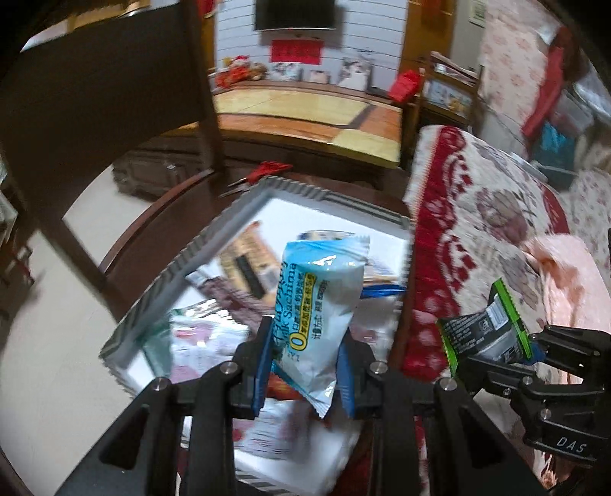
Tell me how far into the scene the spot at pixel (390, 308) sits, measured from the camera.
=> 0.206 m
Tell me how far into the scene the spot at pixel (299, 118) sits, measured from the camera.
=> 0.613 m
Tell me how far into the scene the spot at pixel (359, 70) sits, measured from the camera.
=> 1.329 m
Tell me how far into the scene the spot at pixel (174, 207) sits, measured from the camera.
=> 0.344 m
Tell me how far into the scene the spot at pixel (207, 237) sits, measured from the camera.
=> 0.259 m
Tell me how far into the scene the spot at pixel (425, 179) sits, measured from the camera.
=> 0.439 m
